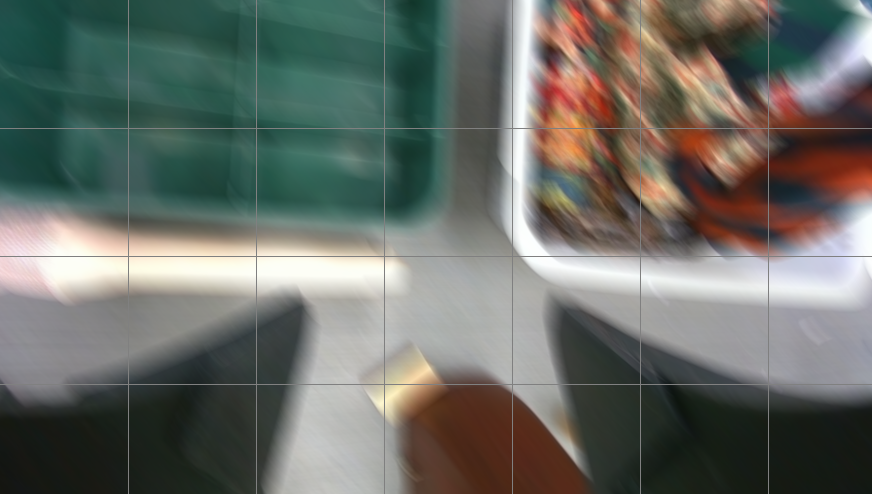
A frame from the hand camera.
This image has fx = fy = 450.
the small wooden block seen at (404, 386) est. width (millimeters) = 29
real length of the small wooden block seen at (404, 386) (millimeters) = 50
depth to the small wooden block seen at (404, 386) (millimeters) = 334
